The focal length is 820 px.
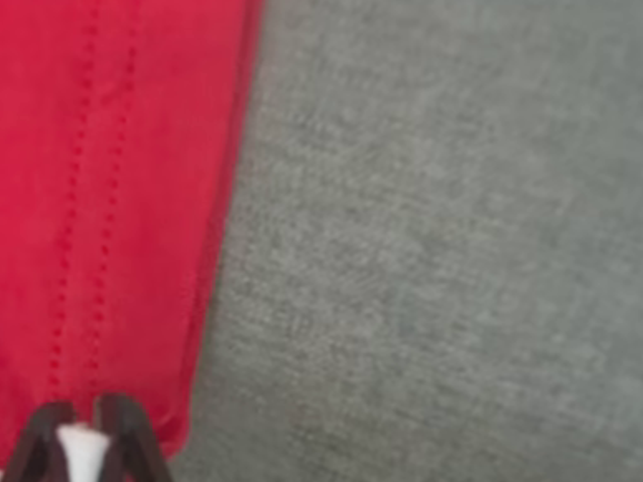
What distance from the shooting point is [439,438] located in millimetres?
120

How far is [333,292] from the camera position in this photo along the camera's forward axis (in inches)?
4.70

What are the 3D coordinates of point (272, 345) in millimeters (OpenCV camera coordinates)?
(-7, 15, 120)

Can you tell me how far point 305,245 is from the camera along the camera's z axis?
11.8 centimetres

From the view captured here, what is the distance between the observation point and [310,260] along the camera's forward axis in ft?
0.390

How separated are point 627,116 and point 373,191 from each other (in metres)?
0.031

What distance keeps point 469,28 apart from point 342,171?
0.023 metres

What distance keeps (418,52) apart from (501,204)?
0.88 inches

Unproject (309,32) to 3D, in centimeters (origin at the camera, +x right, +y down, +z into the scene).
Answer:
(-0.2, -2.7, 11.5)

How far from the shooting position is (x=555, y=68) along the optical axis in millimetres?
117

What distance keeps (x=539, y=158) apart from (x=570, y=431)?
3.6cm

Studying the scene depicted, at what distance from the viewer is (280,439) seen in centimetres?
12.2

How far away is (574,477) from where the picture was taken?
0.394 ft

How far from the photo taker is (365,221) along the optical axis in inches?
4.66

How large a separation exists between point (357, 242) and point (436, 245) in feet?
0.033

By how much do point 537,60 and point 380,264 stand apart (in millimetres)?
31

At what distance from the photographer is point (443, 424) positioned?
0.395 ft

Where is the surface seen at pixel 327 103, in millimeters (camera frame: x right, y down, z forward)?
(0, -18, 117)
